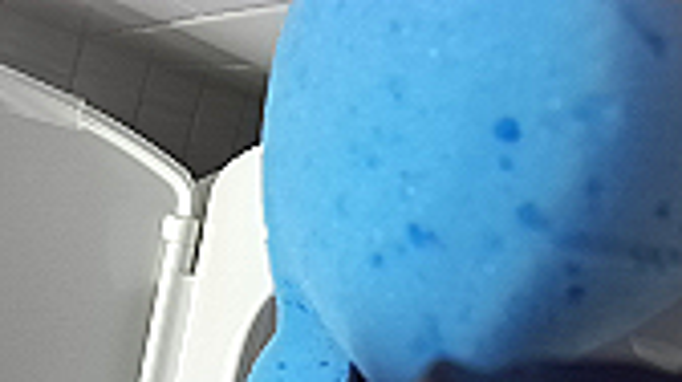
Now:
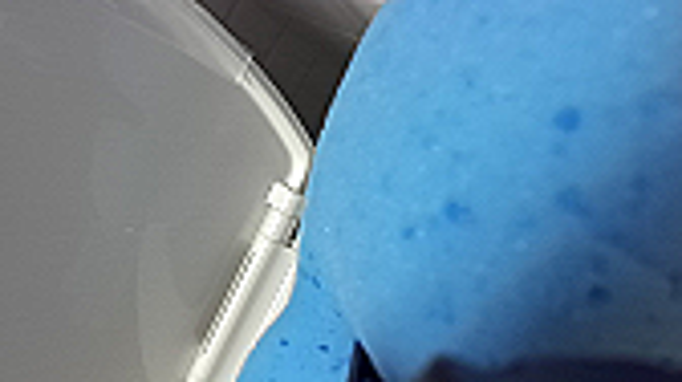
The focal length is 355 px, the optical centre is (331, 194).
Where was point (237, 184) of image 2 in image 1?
[124, 226]
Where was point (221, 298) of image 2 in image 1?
[143, 345]
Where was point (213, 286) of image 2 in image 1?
[130, 334]
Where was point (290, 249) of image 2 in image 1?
[193, 277]
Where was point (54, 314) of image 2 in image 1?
out of view
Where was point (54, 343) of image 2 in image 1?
out of view
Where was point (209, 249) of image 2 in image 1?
[114, 297]
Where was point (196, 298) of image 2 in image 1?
[116, 350]
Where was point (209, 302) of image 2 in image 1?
[131, 352]
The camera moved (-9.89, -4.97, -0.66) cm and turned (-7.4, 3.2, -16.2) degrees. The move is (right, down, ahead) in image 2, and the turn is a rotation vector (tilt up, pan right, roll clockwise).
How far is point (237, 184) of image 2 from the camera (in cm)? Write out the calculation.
In image 1: (124, 226)
Lens distortion: small
Without the rotation = (124, 226) rotated by (7.4, -3.2, 16.2) degrees = (101, 117)
Shift in x = 101 − 237 = -136 px
Pixels from centre = 101 − 331 = -230 px
Depth = (focal length × move right − pixels from centre × move ahead) ÷ shift = (355 × (-9.89) − (-230) × (-0.66)) ÷ (-136) = (-3510.95 − 151.8) ÷ (-136) = -3662.75 ÷ (-136) = 26.9 cm
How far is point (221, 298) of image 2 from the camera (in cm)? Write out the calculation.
In image 1: (143, 345)
Lens distortion: small
Without the rotation = (143, 345) rotated by (7.4, -3.2, 16.2) degrees = (96, 238)
Shift in x = 96 − 221 = -125 px
Pixels from centre = 96 − 331 = -235 px
Depth = (focal length × move right − pixels from centre × move ahead) ÷ shift = (355 × (-9.89) − (-235) × (-0.66)) ÷ (-125) = (-3510.95 − 155.1) ÷ (-125) = -3666.05 ÷ (-125) = 29.3 cm
